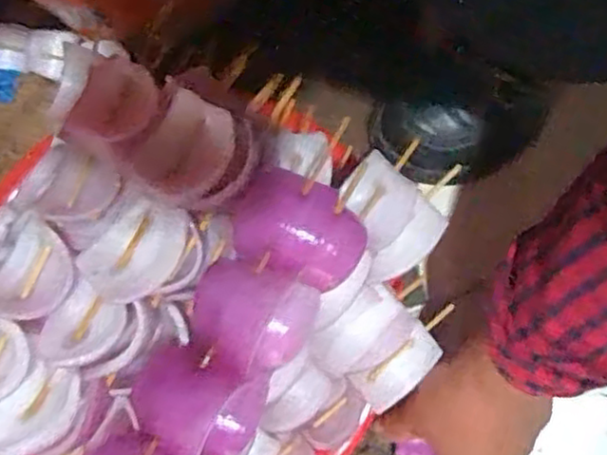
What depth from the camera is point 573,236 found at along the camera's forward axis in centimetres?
30.4

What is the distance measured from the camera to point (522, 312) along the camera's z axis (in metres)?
0.34

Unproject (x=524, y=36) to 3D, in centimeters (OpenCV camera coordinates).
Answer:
(17.1, -14.7, 49.1)

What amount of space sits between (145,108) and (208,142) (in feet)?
0.12

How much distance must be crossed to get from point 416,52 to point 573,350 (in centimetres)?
26.9

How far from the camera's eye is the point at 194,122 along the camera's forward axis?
1.091ft

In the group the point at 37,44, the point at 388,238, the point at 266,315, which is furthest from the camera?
the point at 37,44

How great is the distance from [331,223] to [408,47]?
0.734 ft

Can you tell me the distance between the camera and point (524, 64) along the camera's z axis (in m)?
0.50

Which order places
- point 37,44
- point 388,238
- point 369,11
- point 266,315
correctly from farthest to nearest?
point 37,44 → point 369,11 → point 388,238 → point 266,315

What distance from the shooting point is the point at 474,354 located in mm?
404

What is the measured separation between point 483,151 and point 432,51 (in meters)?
0.09

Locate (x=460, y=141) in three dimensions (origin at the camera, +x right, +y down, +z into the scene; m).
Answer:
(0.124, -0.069, 0.519)

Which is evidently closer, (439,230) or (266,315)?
(266,315)

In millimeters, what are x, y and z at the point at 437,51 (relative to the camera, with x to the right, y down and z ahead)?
(104, -136, 504)

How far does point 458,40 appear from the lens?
1.639 ft

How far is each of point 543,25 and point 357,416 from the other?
30.9cm

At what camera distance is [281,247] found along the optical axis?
0.33 meters

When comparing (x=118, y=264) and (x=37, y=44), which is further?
(x=37, y=44)

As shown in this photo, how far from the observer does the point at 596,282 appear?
0.950 feet

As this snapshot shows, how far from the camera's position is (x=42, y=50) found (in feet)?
1.92

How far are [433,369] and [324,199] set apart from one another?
0.505 ft
